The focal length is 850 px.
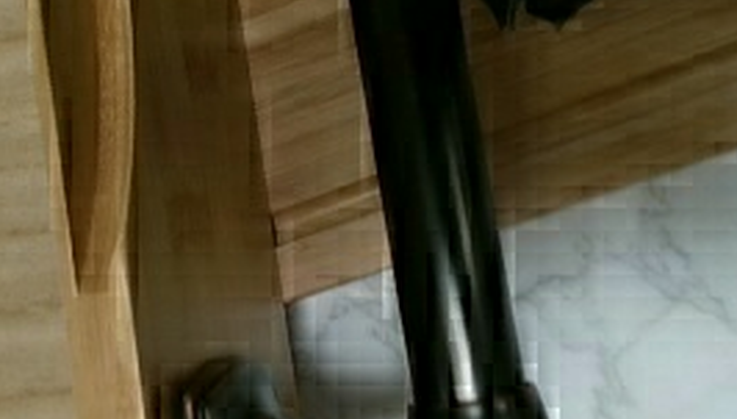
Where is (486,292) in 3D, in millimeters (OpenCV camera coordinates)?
(21, 15, 154)

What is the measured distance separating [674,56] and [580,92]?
25mm

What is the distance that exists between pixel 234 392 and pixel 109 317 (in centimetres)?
3.1

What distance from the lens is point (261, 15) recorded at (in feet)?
0.765

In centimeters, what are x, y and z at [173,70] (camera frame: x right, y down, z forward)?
(-4.0, -2.9, 17.5)

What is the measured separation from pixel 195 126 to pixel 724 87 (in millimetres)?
131

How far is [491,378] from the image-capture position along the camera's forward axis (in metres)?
0.152

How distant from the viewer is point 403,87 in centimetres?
15.7

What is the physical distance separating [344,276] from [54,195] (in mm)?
102

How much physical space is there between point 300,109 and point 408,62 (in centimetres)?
7.8

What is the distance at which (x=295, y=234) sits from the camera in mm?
231

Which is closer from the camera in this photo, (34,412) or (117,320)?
(117,320)

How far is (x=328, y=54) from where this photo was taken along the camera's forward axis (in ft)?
0.754

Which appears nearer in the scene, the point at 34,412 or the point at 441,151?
the point at 441,151

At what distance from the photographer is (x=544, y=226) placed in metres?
0.226

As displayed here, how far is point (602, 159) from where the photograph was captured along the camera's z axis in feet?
0.726

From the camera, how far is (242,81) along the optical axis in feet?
0.738

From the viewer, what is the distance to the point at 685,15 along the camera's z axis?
0.217 m

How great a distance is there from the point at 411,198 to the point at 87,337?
60mm

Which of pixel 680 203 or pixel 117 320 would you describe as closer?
pixel 117 320

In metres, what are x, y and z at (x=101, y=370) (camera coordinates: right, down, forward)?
(-0.043, 0.026, 0.138)
